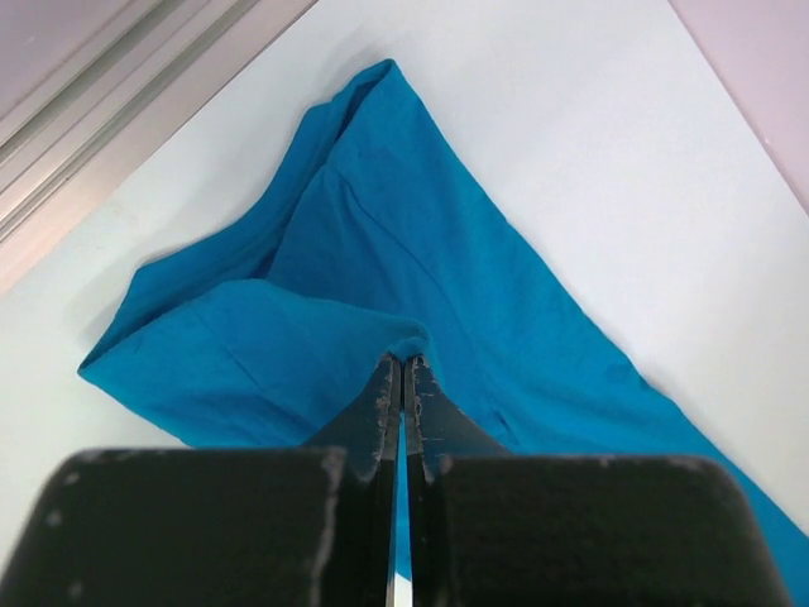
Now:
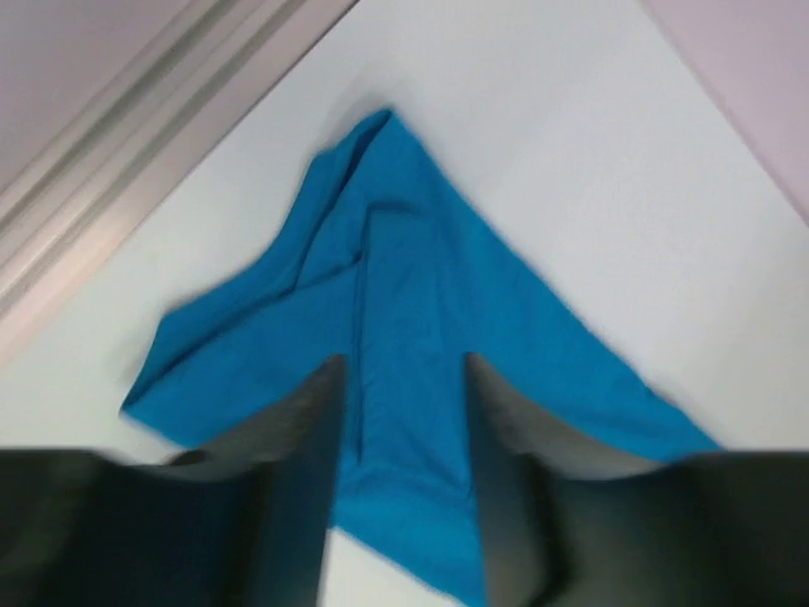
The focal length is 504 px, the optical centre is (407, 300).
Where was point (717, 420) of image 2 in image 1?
[709, 414]
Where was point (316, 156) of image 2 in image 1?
[309, 109]
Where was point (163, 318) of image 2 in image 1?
[137, 273]
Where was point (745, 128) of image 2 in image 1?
[754, 114]
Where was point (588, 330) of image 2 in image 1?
[584, 313]
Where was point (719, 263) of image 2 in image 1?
[721, 253]
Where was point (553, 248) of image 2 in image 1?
[552, 225]
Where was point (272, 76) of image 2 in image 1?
[265, 20]
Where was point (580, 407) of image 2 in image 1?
[572, 393]
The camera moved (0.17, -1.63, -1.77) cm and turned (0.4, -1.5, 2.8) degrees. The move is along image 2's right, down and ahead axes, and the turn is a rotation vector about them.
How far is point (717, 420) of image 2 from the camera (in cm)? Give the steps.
Same point in image 1: (709, 414)
Lens distortion: small
Corrected for the turn = (709, 414) rotated by (-0.4, 1.5, -2.8) degrees = (733, 404)
Parallax in x = 733 - 717 = 16 px
Pixels from centre = 733 - 407 = 326 px
Depth = (focal length * move right - pixels from centre * move ahead) / parallax = (504 * 0.17 - 326 * (-1.77)) / 16 = (85.68 - (-577.02)) / 16 = 662.7 / 16 = 41.4 cm
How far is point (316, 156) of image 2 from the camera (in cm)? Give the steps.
Same point in image 1: (309, 109)
Lens distortion: small
Corrected for the turn = (309, 109) rotated by (-0.4, 1.5, -2.8) degrees = (314, 119)
Parallax in y = 119 - 156 = -37 px
Pixels from centre = 119 - 300 = -181 px
Depth = (focal length * move down - pixels from centre * move ahead) / parallax = (504 * (-1.63) - (-181) * (-1.77)) / (-37) = (-821.52 - 320.37) / (-37) = -1141.89 / (-37) = 30.9 cm
